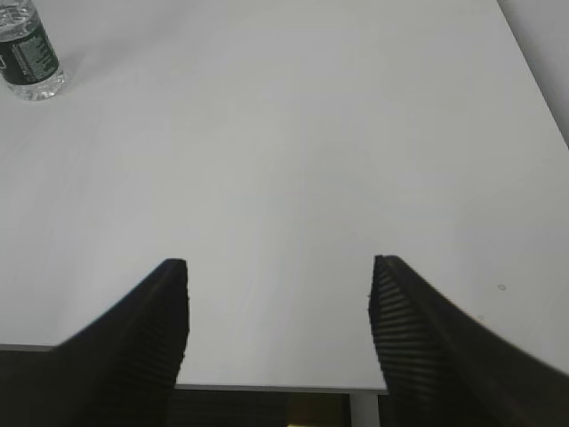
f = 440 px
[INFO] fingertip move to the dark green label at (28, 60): 22.4 cm to the left, 2.1 cm up and 32.2 cm forward
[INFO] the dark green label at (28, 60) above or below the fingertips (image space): above
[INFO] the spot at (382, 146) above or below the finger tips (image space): above
